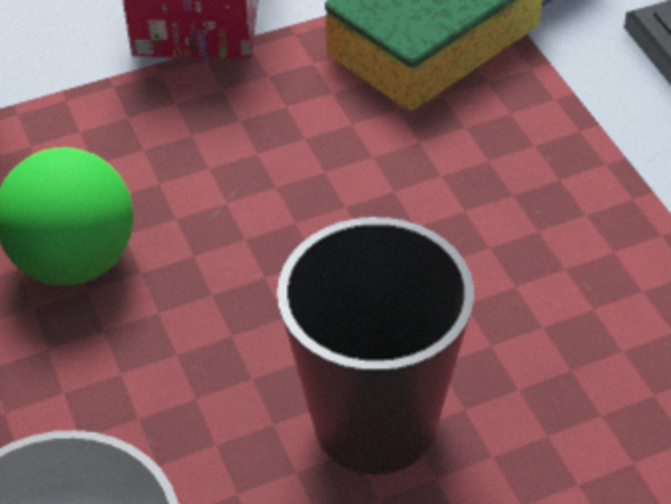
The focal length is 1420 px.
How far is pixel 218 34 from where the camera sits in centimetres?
68.1

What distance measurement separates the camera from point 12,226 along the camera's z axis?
0.56 m

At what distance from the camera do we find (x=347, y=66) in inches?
26.89

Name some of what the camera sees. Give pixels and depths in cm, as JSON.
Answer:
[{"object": "cup", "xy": [375, 315], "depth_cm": 54.1}]

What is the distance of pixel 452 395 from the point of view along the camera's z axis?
55.9cm
